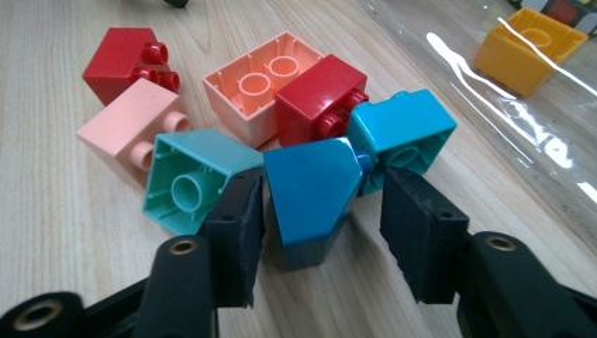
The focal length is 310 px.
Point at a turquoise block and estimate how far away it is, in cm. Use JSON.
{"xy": [404, 130], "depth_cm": 9.1}
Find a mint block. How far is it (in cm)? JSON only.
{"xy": [190, 180], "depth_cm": 10.8}
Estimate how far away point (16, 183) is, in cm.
13.0
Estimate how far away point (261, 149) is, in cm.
13.6
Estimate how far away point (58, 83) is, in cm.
16.0
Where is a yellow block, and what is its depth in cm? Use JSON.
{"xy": [528, 48], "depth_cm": 14.0}
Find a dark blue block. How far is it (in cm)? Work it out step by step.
Location: (310, 193)
Edge pixels: (275, 211), (354, 196)
Span in the image = sqrt((354 - 275)**2 + (211 - 196)**2) = 80 px
Real span ~ 2.1 cm
Distance from the camera = focal length * real span / span in the image = 310 * 2.1 / 80 = 8.1 cm
